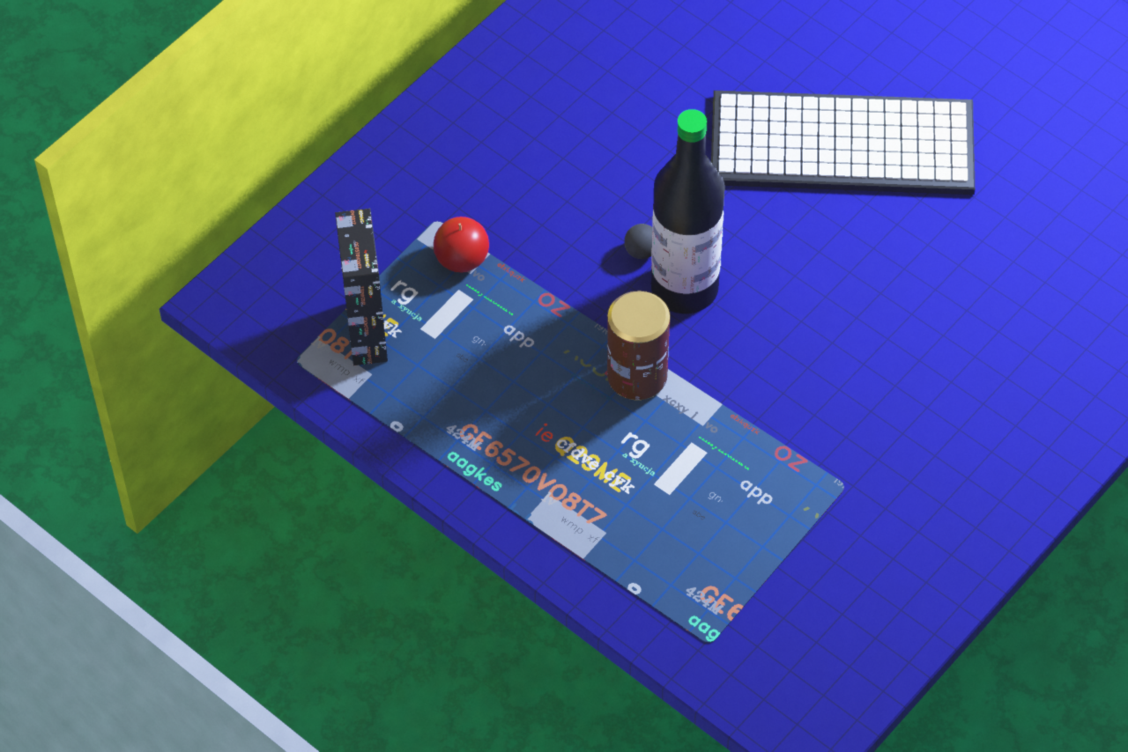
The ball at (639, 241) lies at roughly 3.44 metres from the camera.
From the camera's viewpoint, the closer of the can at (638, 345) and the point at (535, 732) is the can at (638, 345).
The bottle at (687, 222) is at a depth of 3.28 metres.
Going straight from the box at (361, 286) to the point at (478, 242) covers 0.20 metres.
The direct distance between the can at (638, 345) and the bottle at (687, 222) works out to 0.14 metres.
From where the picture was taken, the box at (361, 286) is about 3.27 metres away.
